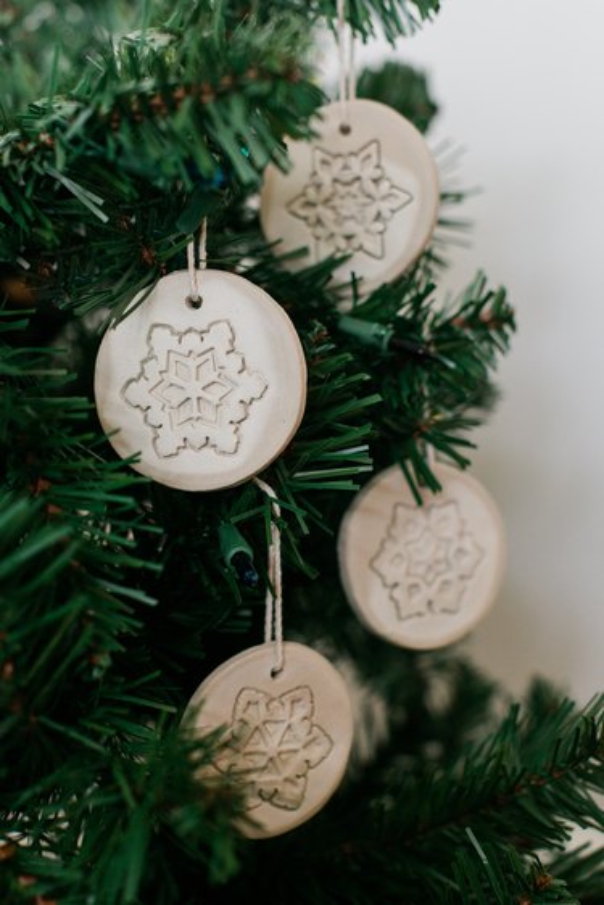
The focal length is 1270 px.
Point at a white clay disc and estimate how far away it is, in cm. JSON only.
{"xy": [202, 382], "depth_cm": 41.5}
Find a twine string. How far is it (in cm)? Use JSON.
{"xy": [274, 585], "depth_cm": 42.6}
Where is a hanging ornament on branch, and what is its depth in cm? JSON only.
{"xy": [277, 720], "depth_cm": 42.8}
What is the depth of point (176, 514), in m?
0.432
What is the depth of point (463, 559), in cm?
51.6
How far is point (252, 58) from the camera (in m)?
0.357
